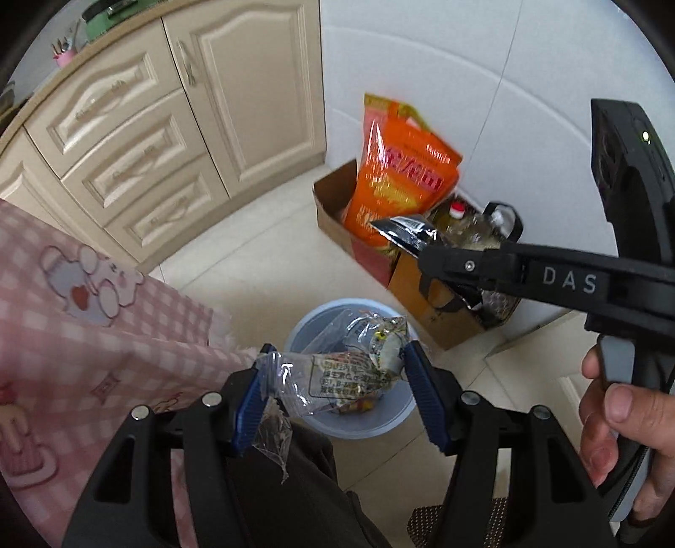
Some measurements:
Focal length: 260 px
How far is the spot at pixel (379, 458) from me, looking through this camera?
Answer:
About 56.3 centimetres.
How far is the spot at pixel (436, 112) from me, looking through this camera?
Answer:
About 44.8 centimetres.
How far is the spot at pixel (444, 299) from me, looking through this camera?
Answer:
About 48.9 centimetres.
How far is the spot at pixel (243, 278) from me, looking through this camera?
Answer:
About 78.5 centimetres.
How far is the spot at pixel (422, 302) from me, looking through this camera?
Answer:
About 62.3 centimetres.
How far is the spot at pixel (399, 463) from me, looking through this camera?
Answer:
About 55.4 centimetres.
